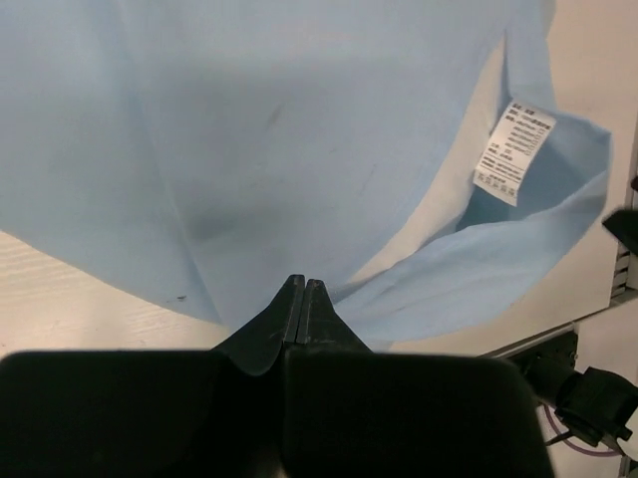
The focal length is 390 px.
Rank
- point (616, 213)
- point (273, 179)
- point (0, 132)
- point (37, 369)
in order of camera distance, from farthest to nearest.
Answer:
point (273, 179) > point (0, 132) > point (616, 213) > point (37, 369)

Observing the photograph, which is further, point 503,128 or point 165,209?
point 503,128

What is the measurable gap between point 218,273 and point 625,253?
2.271 ft

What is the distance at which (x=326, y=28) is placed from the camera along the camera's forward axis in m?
0.341

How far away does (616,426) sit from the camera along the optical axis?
0.443 metres

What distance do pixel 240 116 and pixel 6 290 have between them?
225 mm

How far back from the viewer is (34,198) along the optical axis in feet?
0.937

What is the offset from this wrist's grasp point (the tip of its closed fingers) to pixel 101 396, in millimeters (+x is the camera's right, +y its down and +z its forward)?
(-12, -4, -117)

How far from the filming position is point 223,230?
34.8cm

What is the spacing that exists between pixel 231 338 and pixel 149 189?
0.861 feet

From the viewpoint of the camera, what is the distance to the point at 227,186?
13.33 inches

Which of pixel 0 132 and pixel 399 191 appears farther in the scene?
pixel 399 191

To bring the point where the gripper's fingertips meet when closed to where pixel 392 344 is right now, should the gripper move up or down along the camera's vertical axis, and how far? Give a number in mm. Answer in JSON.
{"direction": "down", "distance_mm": 104}

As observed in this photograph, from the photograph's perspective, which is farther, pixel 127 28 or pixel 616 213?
pixel 127 28

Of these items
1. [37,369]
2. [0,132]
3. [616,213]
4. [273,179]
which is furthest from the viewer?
[273,179]

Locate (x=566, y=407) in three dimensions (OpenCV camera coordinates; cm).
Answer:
(31.3, 20.9, 49.0)

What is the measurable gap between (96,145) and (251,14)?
0.160 metres

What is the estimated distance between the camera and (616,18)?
1.658 ft

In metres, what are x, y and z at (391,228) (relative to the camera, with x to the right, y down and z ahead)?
(0.078, -0.015, 0.423)

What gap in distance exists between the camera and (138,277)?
1.076 ft

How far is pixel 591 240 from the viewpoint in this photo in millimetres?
587

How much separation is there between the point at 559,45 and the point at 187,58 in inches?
17.50

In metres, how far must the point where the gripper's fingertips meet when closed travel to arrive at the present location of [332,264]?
0.253

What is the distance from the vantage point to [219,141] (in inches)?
12.87

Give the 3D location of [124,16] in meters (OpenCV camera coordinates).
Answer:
(-0.140, -0.163, 0.279)

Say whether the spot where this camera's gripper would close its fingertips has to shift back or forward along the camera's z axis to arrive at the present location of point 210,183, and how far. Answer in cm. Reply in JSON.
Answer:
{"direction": "forward", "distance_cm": 18.2}

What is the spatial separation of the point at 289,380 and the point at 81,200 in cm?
32.1
